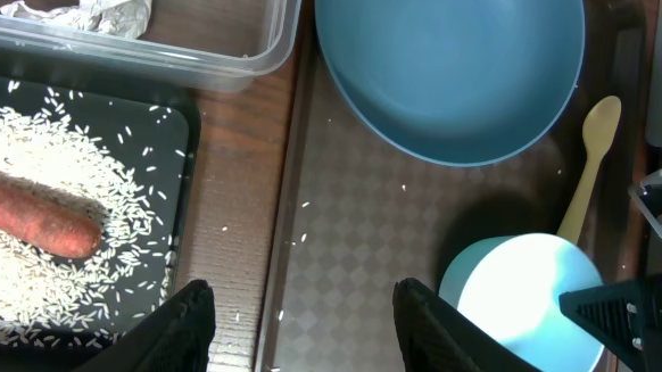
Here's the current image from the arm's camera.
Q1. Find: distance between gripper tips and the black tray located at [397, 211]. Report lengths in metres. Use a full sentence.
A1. Measured at the fingertips, my distance to the black tray located at [397, 211] is 0.205 metres.

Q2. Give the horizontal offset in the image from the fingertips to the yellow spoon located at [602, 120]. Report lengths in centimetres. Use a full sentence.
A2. For the fingers to line up with the yellow spoon located at [602, 120], the hand should shift 26.0 centimetres right.

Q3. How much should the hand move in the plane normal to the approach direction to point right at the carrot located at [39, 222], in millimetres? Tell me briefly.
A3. Move 150 millimetres left and 49 millimetres down.

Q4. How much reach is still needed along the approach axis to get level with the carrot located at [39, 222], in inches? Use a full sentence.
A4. The along-axis distance from the fingertips to the carrot located at [39, 222] works out to 4.1 inches.

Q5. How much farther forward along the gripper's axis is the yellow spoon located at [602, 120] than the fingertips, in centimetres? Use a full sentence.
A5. Projected onto the approach axis, the distance from the fingertips to the yellow spoon located at [602, 120] comes to 23.1 centimetres.

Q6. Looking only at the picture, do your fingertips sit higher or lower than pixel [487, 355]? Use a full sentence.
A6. The fingertips are higher in the picture.

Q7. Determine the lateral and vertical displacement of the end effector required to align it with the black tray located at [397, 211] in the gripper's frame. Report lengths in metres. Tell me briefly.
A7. Shift 0.075 metres right and 0.083 metres down.

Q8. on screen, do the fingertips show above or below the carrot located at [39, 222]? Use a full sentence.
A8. The fingertips appear below the carrot located at [39, 222] in the picture.

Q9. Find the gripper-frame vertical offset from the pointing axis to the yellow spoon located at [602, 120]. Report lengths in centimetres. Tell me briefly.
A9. Move 2.9 centimetres down.

